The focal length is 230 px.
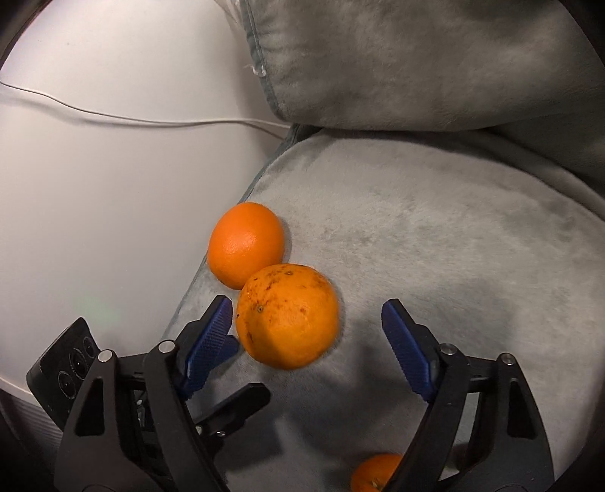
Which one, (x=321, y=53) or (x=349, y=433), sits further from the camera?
(x=321, y=53)

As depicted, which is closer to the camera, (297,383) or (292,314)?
(292,314)

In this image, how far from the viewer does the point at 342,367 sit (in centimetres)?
13.6

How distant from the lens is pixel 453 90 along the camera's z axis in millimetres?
104

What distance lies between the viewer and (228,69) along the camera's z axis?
0.652 feet

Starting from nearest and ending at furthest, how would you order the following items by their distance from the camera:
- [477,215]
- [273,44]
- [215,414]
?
[215,414] → [477,215] → [273,44]

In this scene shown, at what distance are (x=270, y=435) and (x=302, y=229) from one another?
17.7 centimetres

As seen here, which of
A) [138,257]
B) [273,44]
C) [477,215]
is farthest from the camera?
[138,257]

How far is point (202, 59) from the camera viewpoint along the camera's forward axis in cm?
17.3

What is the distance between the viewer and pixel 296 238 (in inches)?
7.96

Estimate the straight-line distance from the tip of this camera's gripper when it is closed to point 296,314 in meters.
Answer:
0.011

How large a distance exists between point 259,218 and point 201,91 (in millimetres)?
158

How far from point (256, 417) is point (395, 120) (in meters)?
0.267

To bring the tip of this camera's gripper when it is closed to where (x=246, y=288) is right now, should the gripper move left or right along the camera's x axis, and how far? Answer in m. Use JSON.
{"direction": "left", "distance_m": 0.039}

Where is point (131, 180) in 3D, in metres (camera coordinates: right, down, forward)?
(-0.172, -0.058, 0.178)

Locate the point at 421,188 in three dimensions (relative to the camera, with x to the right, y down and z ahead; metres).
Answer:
(0.088, -0.039, 0.158)

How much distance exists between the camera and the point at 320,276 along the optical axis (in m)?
0.145

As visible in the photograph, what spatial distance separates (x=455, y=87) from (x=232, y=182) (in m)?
0.245

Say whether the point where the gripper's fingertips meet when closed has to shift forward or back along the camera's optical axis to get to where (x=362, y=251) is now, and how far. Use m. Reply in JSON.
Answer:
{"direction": "forward", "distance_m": 0.036}

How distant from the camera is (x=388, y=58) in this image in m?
0.121

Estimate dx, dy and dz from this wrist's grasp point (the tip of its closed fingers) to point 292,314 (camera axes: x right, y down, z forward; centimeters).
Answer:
(-0.7, 0.4, -0.8)

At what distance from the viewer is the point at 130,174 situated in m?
0.176

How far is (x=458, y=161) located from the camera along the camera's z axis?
0.147 m

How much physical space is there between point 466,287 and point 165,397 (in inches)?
6.15

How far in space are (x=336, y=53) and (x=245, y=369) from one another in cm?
26.8

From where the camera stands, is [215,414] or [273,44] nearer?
[215,414]

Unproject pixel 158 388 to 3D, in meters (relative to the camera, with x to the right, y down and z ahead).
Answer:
(-0.044, 0.045, 0.049)
